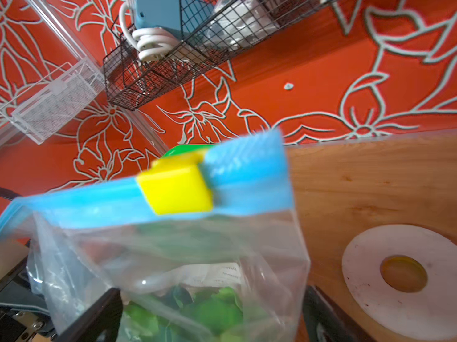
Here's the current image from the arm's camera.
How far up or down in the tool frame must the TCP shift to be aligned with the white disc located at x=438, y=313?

down: 5 inches

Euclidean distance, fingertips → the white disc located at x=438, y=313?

approximately 11 inches

